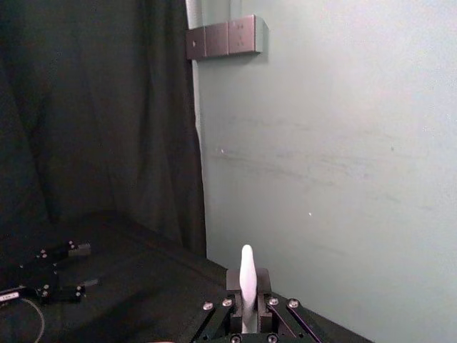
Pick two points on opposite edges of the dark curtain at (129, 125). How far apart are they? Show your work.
True size ≈ 49.1 cm
Endpoints: (25, 135), (194, 119)
Size in pixels = √((194 - 25)² + (135 - 119)²) = 170 px
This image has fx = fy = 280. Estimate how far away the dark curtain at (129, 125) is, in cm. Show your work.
Depth = focal length × true size / size in pixels = 280 × 49.1 / 170 = 80.9 cm
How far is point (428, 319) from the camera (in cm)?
66.7
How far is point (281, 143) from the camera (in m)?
0.808
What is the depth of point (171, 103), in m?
0.940
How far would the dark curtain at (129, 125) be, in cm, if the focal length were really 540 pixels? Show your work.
Depth = focal length × true size / size in pixels = 540 × 49.1 / 170 = 156.0 cm
